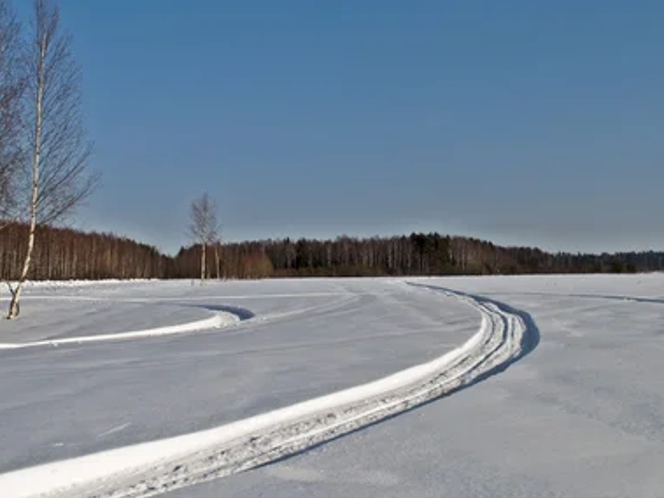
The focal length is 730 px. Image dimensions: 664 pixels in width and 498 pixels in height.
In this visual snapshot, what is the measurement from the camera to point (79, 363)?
9.10 m

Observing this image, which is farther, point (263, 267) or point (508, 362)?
point (263, 267)

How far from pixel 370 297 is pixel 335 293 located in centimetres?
314

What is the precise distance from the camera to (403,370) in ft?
26.2

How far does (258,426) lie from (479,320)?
10.7 m

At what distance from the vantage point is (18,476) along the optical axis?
13.8ft

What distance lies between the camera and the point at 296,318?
17240 millimetres

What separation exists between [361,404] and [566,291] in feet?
81.1

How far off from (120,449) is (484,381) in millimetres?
4194

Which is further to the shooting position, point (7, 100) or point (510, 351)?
point (7, 100)

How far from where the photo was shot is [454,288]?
1391 inches

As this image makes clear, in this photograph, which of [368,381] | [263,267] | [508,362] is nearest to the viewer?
[368,381]

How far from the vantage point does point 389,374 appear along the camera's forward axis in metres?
7.75

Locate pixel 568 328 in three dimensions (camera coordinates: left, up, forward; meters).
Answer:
(-4.45, -1.50, 13.66)

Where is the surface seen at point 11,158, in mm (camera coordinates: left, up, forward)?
(7732, 2177, 17478)

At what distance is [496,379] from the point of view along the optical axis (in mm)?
7760

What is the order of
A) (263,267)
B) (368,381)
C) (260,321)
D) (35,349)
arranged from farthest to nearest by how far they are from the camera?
1. (263,267)
2. (260,321)
3. (35,349)
4. (368,381)

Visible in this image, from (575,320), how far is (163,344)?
883 centimetres

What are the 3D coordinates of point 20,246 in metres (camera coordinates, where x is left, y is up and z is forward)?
(28.34, 0.24, 66.06)

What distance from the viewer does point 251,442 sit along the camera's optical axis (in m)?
5.20

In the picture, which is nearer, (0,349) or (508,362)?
(508,362)

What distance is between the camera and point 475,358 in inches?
383

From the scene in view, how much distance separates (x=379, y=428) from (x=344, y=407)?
923 millimetres
